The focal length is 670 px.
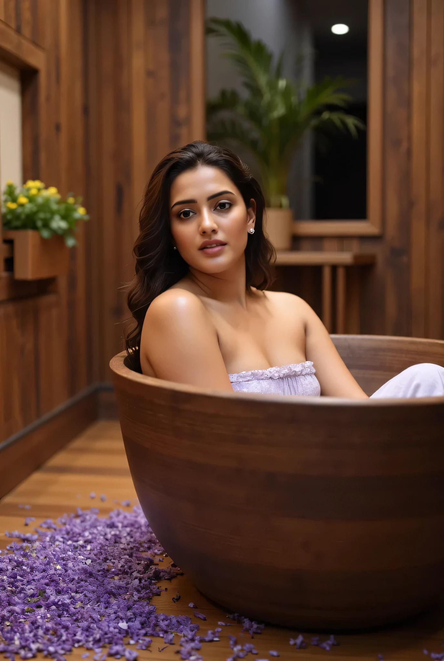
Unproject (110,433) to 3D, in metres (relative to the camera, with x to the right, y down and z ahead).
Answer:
(-0.53, 0.49, 3.21)

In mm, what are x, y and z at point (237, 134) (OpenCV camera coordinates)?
(78, -1001, 3432)

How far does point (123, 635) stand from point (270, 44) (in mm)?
2938

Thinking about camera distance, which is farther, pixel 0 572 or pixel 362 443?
pixel 0 572

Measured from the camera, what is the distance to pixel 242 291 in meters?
1.74

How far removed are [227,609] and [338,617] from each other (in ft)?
0.97

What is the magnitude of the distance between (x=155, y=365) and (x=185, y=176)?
465mm

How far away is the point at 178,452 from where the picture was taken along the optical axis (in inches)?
51.7

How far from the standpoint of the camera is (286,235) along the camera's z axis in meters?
3.36

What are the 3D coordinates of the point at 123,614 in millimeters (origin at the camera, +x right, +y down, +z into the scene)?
(-219, 632, 1497)

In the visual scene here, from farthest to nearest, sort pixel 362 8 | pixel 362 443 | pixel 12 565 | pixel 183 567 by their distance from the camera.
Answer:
pixel 362 8, pixel 12 565, pixel 183 567, pixel 362 443

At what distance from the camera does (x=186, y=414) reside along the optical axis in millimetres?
1267

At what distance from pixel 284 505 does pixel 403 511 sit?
213mm

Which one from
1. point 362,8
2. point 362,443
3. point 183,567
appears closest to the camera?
point 362,443

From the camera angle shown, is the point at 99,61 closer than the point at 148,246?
No

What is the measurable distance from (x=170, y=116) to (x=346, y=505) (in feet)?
8.74

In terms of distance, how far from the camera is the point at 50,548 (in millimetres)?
1857

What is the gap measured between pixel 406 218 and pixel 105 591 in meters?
2.39

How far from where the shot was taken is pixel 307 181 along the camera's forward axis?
11.5ft

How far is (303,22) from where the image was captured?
3.40 meters

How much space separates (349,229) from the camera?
340 cm

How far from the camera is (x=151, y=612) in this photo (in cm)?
152
